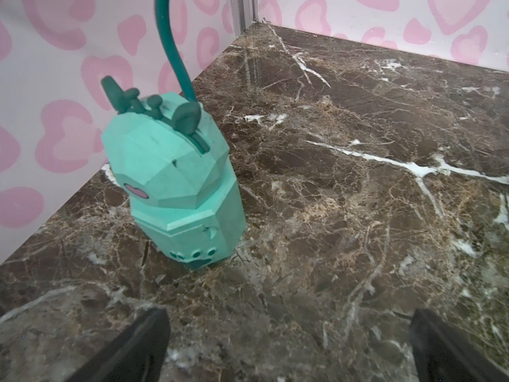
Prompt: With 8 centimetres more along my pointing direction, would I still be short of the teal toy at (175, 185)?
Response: No

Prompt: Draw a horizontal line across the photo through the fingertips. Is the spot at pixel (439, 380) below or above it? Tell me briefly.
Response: The spot at pixel (439, 380) appears below the fingertips in the photo.

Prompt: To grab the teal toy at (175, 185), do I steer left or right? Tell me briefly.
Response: The teal toy at (175, 185)? left.

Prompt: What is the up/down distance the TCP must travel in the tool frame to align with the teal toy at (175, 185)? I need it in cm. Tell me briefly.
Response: The teal toy at (175, 185) is 3.3 centimetres up.

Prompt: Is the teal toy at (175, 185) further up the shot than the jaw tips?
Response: Yes.

